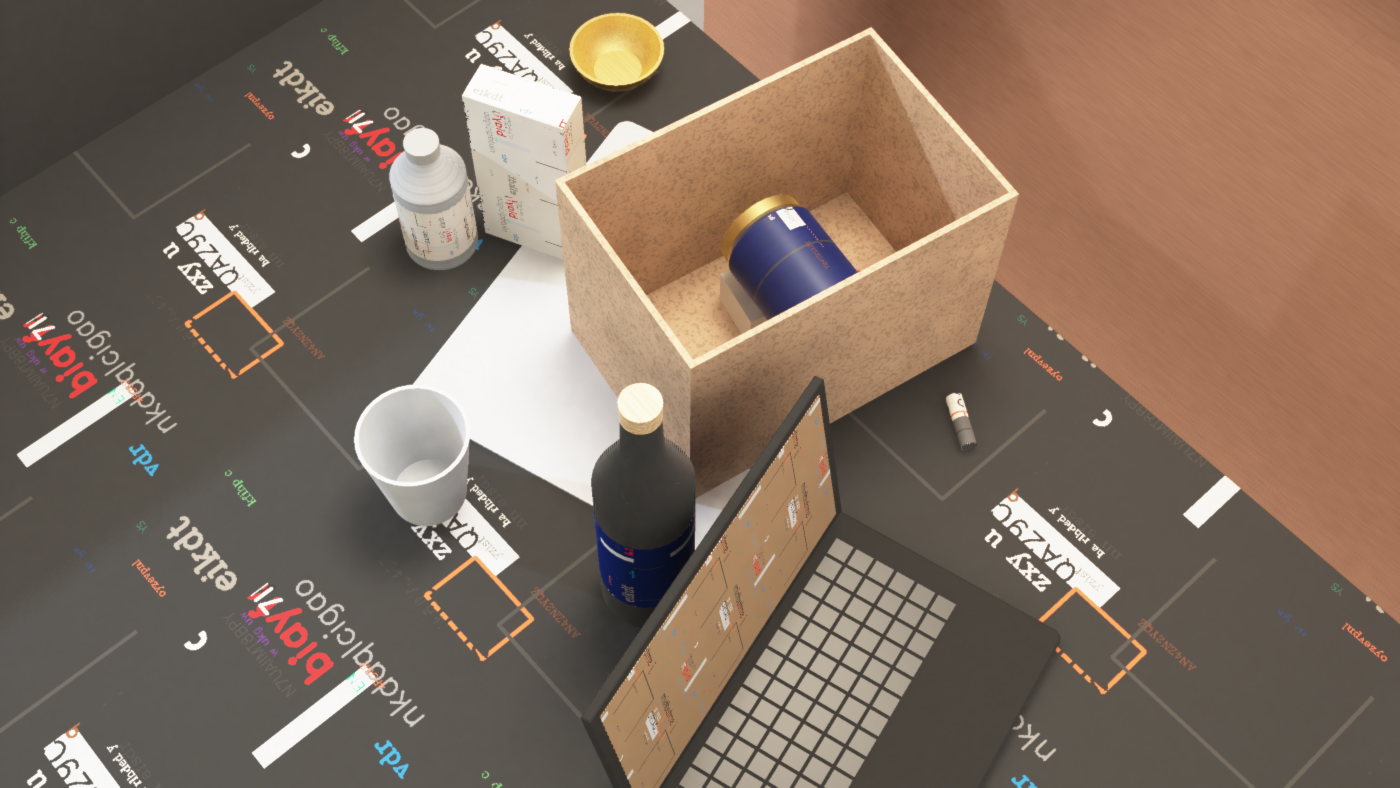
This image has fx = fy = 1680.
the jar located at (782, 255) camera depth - 139cm
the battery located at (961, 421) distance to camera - 144cm
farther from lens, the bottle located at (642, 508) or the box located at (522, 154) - The box
